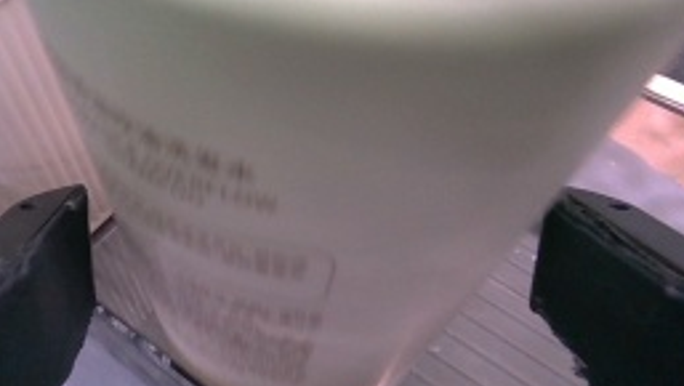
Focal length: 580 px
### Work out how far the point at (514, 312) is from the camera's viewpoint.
~22.9 cm

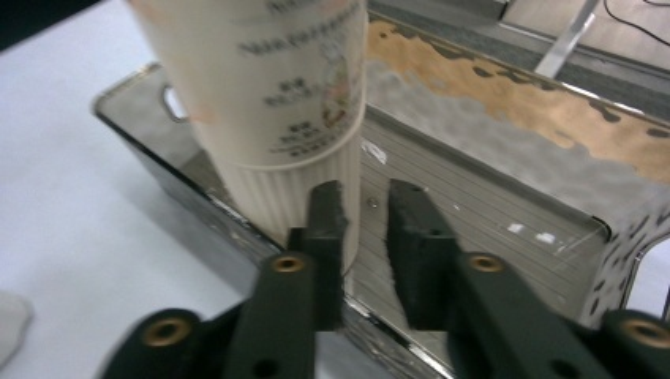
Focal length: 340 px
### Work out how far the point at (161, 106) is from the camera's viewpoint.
~20.9 cm

